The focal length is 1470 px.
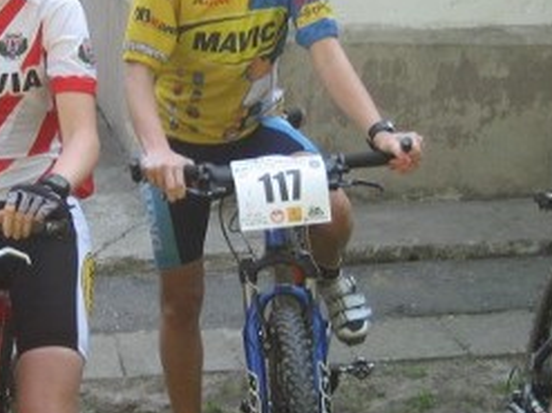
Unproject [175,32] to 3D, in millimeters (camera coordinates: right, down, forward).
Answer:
(-287, -498, 4189)

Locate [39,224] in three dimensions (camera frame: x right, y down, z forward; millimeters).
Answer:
(-515, 39, 3172)

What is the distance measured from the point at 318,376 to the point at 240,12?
1.10 meters

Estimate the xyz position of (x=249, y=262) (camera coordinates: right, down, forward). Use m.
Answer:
(-0.07, 0.15, 4.00)

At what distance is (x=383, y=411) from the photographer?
538 cm

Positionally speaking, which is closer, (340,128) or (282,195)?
(282,195)

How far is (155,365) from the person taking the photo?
19.0 feet

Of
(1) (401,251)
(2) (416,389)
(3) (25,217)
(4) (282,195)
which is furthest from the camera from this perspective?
(1) (401,251)

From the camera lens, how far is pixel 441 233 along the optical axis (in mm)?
7304

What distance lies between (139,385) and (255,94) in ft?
5.44

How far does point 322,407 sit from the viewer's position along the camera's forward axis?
3.76 metres

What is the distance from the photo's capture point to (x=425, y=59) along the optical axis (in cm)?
768

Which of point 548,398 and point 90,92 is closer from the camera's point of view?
point 90,92

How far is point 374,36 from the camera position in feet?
25.1

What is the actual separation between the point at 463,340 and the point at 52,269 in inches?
114

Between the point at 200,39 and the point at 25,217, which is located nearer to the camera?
the point at 25,217

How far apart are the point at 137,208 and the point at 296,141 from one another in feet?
11.2

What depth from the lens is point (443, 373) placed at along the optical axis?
5773 mm

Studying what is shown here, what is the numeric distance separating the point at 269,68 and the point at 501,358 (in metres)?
2.13

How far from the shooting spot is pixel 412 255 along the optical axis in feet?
23.4

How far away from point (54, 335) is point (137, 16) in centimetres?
110

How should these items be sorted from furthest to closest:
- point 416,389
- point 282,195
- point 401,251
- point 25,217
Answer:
point 401,251 → point 416,389 → point 282,195 → point 25,217

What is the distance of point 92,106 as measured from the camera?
367cm
